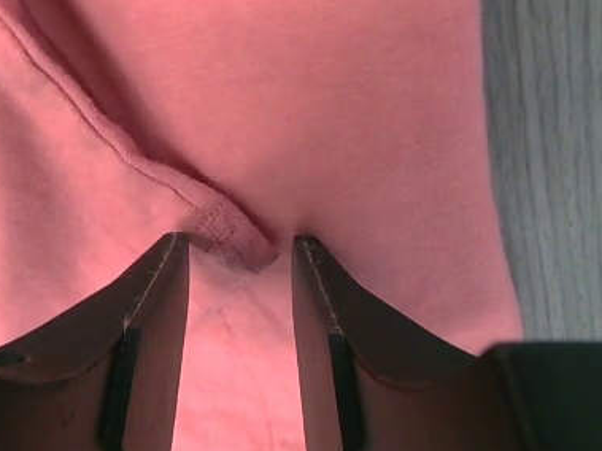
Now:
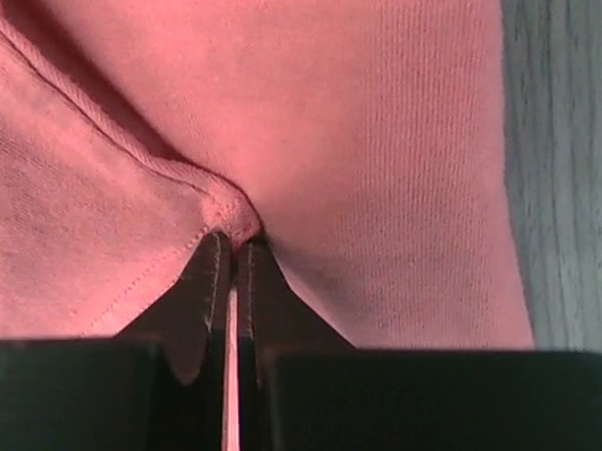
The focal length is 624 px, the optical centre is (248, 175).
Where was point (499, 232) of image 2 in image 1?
[482, 186]
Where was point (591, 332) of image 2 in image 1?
[568, 289]
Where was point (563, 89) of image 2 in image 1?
[529, 63]
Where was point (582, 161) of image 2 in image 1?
[549, 127]
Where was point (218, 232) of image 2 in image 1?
moved
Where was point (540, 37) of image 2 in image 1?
[508, 17]
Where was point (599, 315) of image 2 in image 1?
[574, 272]
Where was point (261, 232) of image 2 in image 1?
moved
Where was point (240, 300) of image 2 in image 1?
on the gripper
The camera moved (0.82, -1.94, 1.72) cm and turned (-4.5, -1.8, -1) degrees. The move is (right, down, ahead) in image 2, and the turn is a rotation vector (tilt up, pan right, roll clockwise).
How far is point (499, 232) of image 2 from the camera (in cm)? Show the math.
Same point in image 1: (482, 186)
Lens distortion: small
Corrected for the turn = (482, 186) rotated by (4.5, 1.8, 1) degrees = (505, 141)
Shift in y = 141 - 232 = -91 px
Pixels from centre = 141 - 175 = -34 px
Depth = (focal length * move down - pixels from centre * move ahead) / shift = (624 * (-1.94) - (-34) * 1.72) / (-91) = (-1210.56 - (-58.48)) / (-91) = -1152.08 / (-91) = 12.7 cm
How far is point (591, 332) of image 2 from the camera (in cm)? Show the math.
Same point in image 1: (568, 289)
Lens distortion: small
Corrected for the turn = (568, 289) rotated by (4.5, 1.8, 1) degrees = (588, 246)
Shift in y = 246 - 332 = -86 px
Pixels from centre = 246 - 175 = 71 px
Depth = (focal length * move down - pixels from centre * move ahead) / shift = (624 * (-1.94) - 71 * 1.72) / (-86) = (-1210.56 - 122.12) / (-86) = -1332.68 / (-86) = 15.5 cm
